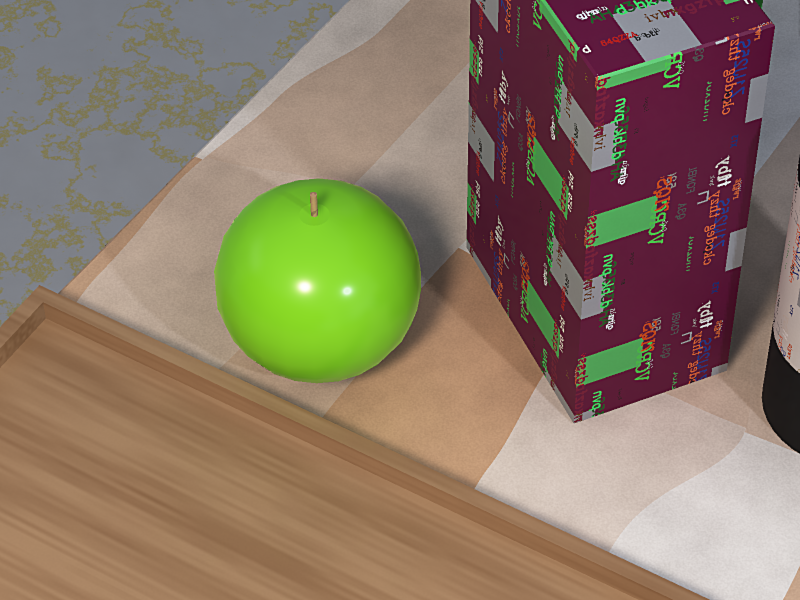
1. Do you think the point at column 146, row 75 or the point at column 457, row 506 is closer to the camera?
the point at column 457, row 506
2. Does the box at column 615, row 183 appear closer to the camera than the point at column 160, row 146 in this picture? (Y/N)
Y
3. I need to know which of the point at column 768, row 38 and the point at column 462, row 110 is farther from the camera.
the point at column 462, row 110
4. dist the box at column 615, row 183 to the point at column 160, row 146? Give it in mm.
1369 mm
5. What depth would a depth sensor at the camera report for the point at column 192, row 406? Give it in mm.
878 mm
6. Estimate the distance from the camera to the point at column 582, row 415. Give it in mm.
872 mm
